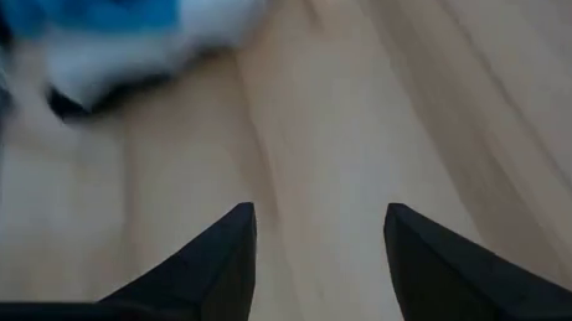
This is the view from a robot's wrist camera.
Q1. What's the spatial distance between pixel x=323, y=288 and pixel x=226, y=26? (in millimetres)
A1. 227 millimetres

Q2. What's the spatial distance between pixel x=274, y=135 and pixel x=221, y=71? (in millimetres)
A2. 96 millimetres

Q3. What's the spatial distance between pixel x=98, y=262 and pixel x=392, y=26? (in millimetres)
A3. 306 millimetres

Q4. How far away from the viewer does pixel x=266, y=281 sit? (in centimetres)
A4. 26.6 centimetres

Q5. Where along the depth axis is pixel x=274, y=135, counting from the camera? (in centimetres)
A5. 30.8 centimetres

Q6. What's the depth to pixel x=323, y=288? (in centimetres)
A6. 24.9 centimetres

